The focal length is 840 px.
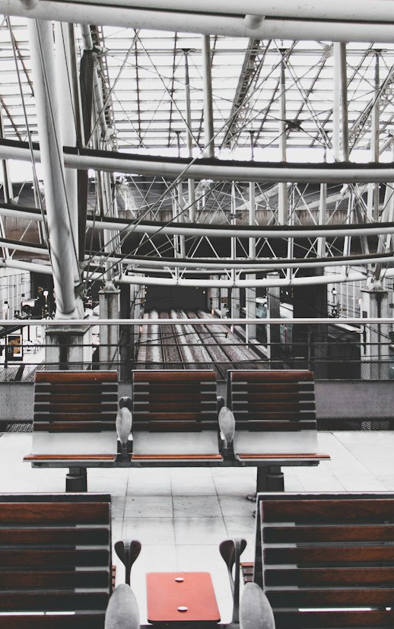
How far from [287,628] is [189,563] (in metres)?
2.04

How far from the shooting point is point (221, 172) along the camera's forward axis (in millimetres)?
8498

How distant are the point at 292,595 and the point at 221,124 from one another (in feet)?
113

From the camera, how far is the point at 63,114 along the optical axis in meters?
8.67

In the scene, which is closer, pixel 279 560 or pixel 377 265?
pixel 279 560

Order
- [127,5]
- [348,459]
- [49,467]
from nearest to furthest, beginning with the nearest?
[127,5]
[49,467]
[348,459]

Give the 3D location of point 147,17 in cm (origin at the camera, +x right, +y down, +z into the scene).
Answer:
(-27, -164, 450)

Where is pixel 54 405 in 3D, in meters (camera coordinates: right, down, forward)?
(-1.09, 0.68, 6.50)

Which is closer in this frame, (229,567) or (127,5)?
(229,567)

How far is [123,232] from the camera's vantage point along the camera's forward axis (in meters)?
13.5

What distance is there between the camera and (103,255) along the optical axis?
46.1 ft

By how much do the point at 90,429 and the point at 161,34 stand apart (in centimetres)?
1920

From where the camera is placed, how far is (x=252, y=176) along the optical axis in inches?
335

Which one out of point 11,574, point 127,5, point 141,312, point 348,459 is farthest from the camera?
point 141,312

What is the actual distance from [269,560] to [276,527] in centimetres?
12

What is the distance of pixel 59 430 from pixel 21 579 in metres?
3.31

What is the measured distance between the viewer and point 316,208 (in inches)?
1397

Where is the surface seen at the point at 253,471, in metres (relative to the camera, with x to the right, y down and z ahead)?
(0.49, 1.34, 7.44)

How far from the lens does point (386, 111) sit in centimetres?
3544

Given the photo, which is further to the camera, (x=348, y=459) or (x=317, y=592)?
(x=348, y=459)

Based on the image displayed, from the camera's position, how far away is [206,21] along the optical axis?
15.2ft

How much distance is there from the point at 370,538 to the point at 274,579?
388 millimetres

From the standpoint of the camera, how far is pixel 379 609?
10.6ft
